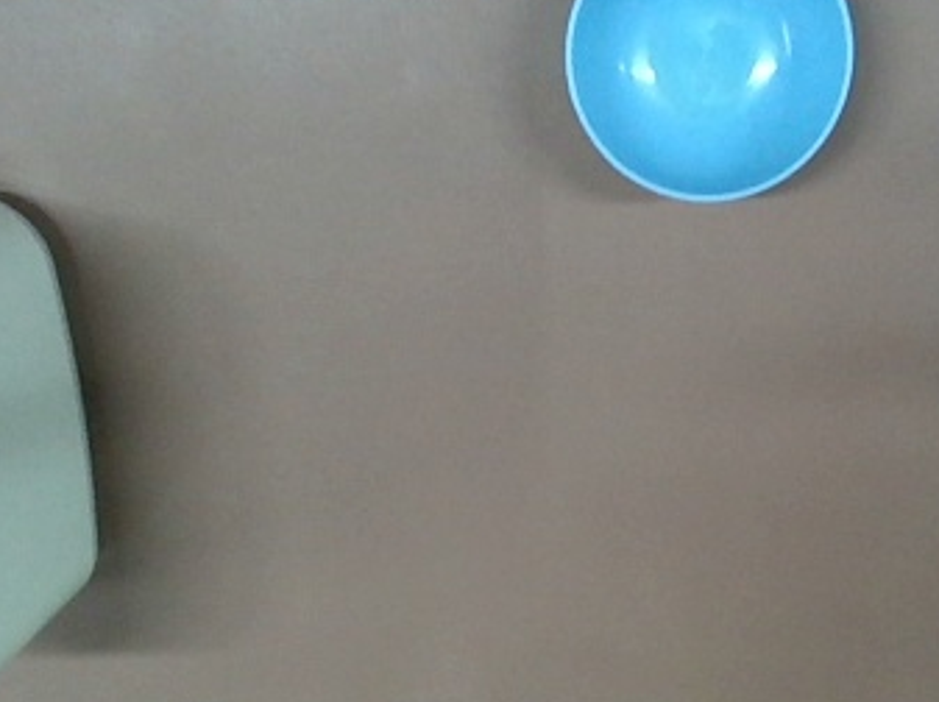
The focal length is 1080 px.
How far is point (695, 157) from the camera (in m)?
0.547
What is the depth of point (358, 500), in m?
0.641
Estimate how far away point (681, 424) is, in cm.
62.0
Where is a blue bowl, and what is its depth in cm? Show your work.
Location: (709, 51)
Opposite edges: (567, 52), (851, 52)
Size in pixels = 851 − 567 = 284 px
Actual size ≈ 13.5 cm
Depth = focal length × actual size ÷ size in pixels = 1080 × 13.5 ÷ 284 = 51.3 cm
